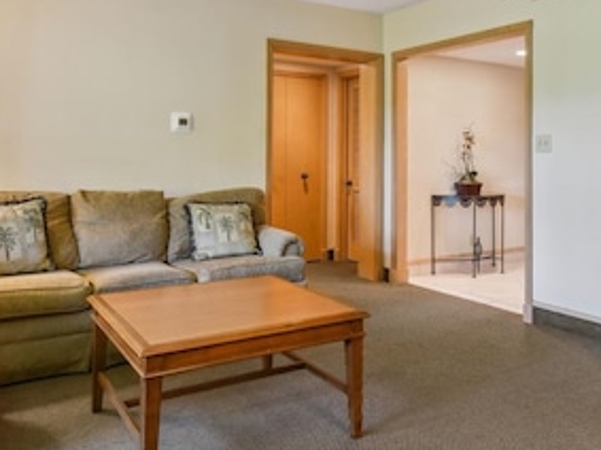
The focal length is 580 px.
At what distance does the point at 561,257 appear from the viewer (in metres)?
3.89

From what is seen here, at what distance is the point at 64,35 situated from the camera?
4058 millimetres

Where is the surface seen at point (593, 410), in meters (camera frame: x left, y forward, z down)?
(-1.39, 2.70, 0.87)

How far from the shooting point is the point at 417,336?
12.7 ft

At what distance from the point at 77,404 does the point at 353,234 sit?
13.4 ft

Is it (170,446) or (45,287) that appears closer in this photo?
(170,446)

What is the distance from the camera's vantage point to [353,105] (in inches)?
257

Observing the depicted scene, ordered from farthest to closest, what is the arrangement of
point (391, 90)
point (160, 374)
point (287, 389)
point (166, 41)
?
point (391, 90)
point (166, 41)
point (287, 389)
point (160, 374)

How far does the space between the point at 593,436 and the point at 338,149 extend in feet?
15.2

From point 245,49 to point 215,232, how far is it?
161 cm

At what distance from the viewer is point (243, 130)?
4.77 meters

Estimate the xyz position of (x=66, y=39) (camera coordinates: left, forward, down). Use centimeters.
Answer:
(160, 407, -131)

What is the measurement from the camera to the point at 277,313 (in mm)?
2467

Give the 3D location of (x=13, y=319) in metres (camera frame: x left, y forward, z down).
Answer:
(1.46, 3.18, 0.47)

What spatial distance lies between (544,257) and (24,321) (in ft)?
10.8

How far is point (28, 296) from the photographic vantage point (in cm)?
320

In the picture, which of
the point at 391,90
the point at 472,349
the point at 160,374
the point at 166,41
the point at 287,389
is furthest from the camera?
the point at 391,90

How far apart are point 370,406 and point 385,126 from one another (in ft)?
10.8

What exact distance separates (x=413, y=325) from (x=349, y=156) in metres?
2.93

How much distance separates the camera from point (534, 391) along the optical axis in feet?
9.62

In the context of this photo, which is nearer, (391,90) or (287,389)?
(287,389)

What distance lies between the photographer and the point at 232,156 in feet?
15.6

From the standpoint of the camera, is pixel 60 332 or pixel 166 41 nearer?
pixel 60 332
